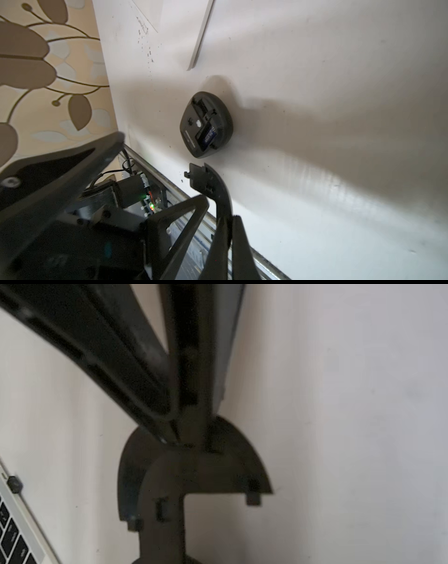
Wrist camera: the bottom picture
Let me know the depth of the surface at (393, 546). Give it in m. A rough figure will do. 0.13 metres
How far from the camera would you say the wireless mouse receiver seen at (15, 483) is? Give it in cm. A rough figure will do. 23 centimetres
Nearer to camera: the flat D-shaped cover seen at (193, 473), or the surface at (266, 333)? the flat D-shaped cover seen at (193, 473)
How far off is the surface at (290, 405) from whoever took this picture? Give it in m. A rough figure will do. 0.15 metres
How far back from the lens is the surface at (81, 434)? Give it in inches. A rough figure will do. 8 inches
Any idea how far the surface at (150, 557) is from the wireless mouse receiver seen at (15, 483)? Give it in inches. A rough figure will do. 7 inches
